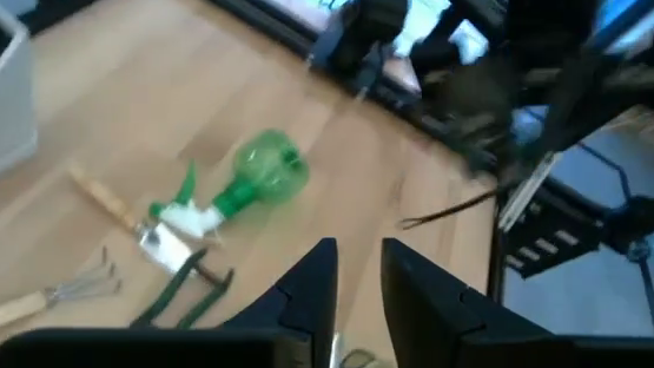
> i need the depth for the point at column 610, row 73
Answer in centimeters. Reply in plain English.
23.5 centimeters from the camera.
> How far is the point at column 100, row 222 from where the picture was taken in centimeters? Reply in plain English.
40.1 centimeters, roughly.
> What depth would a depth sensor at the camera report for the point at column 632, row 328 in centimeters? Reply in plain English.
Looks like 189.3 centimeters.
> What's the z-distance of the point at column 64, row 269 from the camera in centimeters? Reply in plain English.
I'd estimate 36.5 centimeters.
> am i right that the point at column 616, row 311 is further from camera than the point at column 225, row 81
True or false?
true
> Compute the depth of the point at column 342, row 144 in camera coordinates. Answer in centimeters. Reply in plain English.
Looks like 60.4 centimeters.
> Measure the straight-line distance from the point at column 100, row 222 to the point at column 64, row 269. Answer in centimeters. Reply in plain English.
It comes to 5.8 centimeters.
